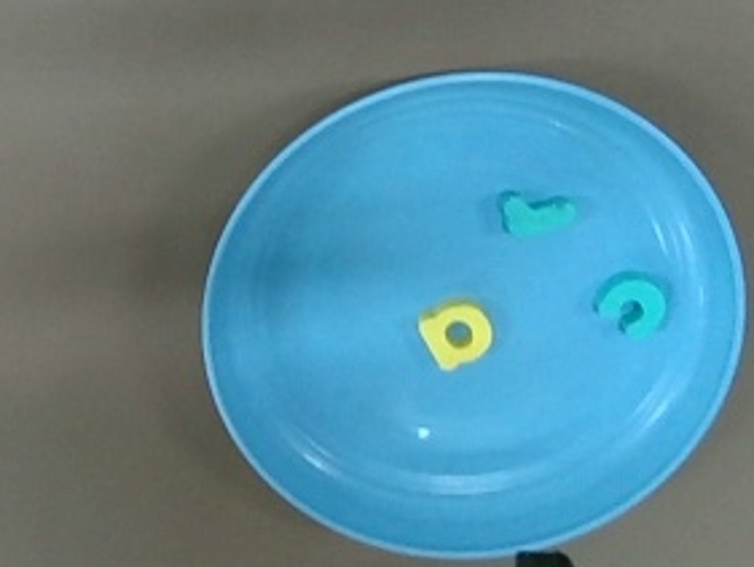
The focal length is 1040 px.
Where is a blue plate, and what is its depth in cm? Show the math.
Position in the image: (473, 302)
Opposite edges: (205, 315), (744, 315)
Apparent size = 744 − 205 = 539 px
Actual size ≈ 19.6 cm
Depth = focal length × actual size ÷ apparent size = 1040 × 19.6 ÷ 539 = 37.8 cm
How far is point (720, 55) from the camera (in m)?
0.37
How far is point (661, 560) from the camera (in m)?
0.44
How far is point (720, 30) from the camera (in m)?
0.37
